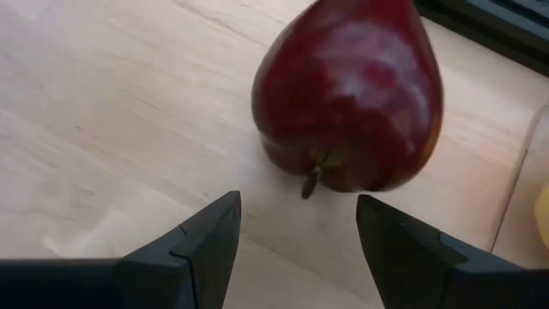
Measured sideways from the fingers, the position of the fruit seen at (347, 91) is 0.010 m to the right.
